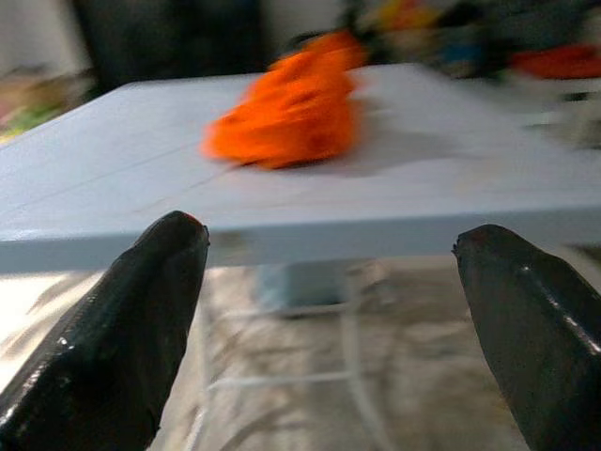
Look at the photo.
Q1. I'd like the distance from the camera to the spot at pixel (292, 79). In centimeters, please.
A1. 43.9 centimeters

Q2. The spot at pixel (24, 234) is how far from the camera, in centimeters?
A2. 36.3 centimeters

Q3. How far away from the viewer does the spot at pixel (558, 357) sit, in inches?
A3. 2.5 inches

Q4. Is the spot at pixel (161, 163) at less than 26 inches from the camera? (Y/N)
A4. Y

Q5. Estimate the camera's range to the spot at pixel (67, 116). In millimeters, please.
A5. 811 millimeters

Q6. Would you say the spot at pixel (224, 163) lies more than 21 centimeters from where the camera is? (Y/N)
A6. Y

